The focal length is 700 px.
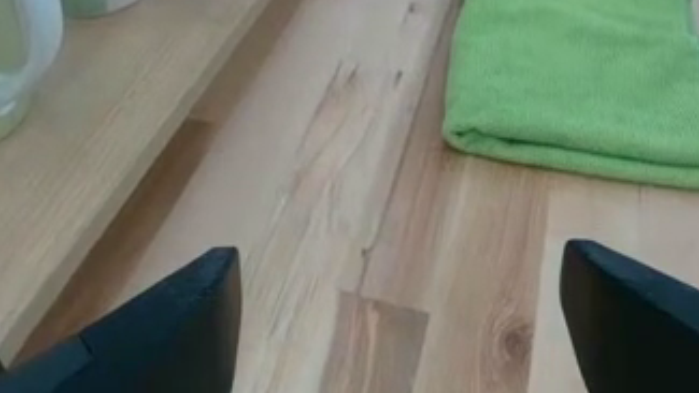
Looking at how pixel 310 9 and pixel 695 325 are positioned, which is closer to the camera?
pixel 695 325

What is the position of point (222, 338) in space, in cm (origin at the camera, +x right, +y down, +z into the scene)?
(-1.7, 1.9, 9.5)

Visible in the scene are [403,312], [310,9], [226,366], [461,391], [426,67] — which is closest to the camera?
[226,366]

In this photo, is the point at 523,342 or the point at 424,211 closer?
the point at 523,342

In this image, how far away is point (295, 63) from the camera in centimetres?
42.5

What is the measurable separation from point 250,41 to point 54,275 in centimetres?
22.6

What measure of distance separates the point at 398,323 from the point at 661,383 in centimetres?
22.5

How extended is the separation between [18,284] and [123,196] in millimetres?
57

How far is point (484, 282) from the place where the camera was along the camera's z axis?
1.052ft

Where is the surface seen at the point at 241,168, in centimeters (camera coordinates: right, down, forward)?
(-5.6, -1.5, 36.2)

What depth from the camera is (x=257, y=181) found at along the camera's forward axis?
14.05 inches

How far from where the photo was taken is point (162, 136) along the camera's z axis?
1.038ft

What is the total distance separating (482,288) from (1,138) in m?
0.225

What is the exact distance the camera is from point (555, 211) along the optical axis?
0.351 m

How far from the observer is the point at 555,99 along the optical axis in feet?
1.258

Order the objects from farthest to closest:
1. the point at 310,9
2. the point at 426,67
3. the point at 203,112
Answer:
1. the point at 310,9
2. the point at 426,67
3. the point at 203,112

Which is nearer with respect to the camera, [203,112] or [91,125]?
[91,125]

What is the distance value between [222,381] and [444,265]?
0.783 feet

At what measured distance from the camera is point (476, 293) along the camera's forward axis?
0.316 metres

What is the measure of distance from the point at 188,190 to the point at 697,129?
0.885 feet

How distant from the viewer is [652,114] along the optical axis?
381mm

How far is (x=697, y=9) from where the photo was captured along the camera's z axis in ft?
1.587

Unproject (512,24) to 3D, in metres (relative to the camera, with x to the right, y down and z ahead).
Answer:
(0.101, -0.107, 0.430)
